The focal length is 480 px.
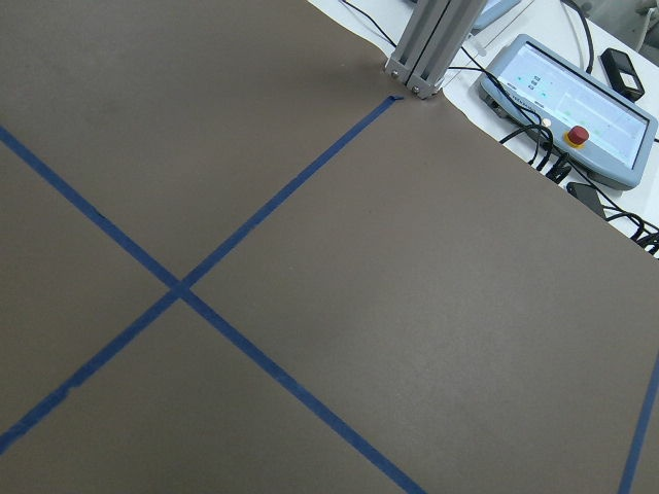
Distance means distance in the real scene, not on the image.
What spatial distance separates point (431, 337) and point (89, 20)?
0.48 meters

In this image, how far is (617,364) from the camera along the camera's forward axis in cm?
46.8

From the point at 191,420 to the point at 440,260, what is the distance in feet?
0.89

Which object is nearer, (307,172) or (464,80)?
(307,172)

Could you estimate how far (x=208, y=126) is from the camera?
1.560 ft

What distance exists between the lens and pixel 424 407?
39.2 cm

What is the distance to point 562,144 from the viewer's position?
2.439 feet

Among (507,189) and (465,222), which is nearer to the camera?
(465,222)

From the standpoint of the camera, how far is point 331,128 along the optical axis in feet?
1.71

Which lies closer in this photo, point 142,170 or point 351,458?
point 351,458

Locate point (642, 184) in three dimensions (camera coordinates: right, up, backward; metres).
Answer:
(0.525, 0.102, -0.801)

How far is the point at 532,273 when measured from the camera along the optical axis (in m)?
0.50

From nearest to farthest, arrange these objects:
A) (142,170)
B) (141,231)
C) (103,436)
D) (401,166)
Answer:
(103,436) < (141,231) < (142,170) < (401,166)

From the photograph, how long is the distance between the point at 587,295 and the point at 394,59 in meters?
0.34

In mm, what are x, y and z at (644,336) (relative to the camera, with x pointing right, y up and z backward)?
(327, -95, -496)

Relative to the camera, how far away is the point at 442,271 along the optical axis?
466 mm

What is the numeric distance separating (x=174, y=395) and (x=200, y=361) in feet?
0.10

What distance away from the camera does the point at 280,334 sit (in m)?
0.39

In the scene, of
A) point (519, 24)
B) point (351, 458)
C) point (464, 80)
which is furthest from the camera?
point (519, 24)

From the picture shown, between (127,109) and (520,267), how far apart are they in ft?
1.39

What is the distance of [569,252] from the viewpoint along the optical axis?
52.6cm

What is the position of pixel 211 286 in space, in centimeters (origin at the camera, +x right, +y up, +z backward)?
(-9.8, -3.4, -39.3)

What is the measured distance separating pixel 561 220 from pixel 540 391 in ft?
0.70
